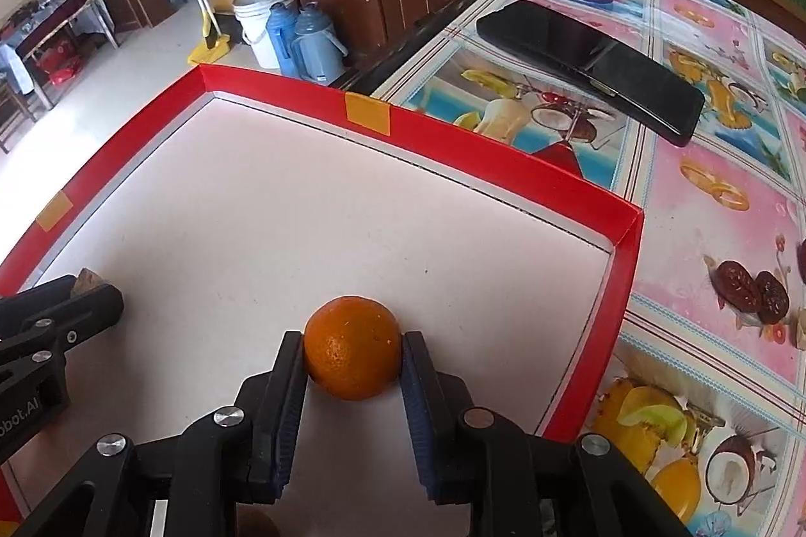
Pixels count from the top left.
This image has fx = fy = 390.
> To reach the orange at x=352, y=357, does the black phone need to go left or right, judging by the image?
Left
> If someone dragged the orange at x=352, y=357 to the black phone, would that drag bring the object closer to the camera or farther from it?
Farther
> Please say whether the orange at x=352, y=357 is too wide for gripper fingers that open to 6 cm.
No
> As the frame is displayed, does the black phone sit down or up from the orange at x=352, y=357?
Up
